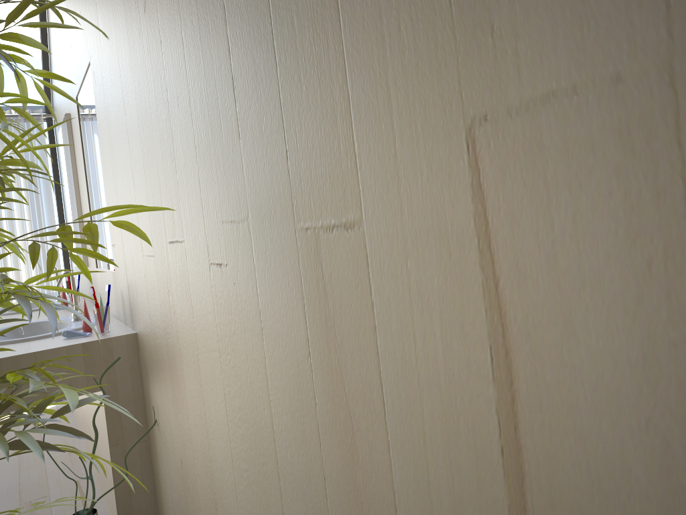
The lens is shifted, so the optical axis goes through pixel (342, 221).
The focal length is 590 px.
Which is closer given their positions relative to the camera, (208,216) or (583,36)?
(583,36)

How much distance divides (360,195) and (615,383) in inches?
13.4

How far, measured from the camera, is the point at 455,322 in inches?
21.2

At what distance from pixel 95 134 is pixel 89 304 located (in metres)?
1.17

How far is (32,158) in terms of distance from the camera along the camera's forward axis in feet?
13.8

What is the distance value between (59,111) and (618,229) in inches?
163

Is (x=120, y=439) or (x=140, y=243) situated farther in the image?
(x=120, y=439)

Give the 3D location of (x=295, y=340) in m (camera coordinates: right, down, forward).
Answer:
(-0.07, 0.17, 0.87)

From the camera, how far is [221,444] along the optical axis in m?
1.28

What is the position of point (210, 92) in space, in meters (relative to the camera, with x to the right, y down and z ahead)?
(-0.24, -0.24, 1.09)

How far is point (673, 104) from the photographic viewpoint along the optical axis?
1.13ft

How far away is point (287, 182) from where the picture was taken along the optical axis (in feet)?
2.73

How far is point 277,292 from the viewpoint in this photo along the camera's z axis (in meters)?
0.91

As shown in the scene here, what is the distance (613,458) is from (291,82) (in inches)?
22.5

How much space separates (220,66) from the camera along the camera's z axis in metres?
1.03

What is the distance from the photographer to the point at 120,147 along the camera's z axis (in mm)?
1988

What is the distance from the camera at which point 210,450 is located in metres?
1.37

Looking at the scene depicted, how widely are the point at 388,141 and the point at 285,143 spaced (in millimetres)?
258

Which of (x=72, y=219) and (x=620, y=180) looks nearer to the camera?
(x=620, y=180)

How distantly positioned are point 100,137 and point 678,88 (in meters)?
2.35

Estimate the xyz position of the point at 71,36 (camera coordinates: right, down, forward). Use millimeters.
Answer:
(-1318, -898, 2877)

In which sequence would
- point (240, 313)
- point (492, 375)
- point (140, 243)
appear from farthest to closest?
point (140, 243) > point (240, 313) > point (492, 375)

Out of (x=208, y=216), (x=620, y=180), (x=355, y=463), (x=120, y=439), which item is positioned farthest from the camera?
(x=120, y=439)
